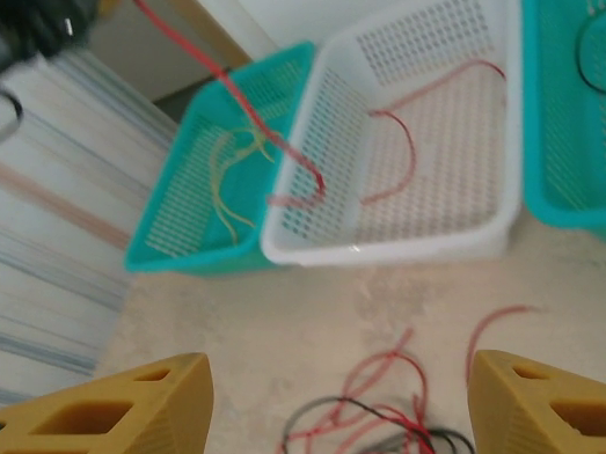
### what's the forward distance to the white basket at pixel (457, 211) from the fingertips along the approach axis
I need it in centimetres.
Approx. 36.6 cm.

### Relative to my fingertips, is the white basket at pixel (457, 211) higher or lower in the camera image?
Higher.

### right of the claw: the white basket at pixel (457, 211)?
yes

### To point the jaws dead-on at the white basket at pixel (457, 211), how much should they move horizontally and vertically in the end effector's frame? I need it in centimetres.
12.3 cm right, then 14.9 cm down.

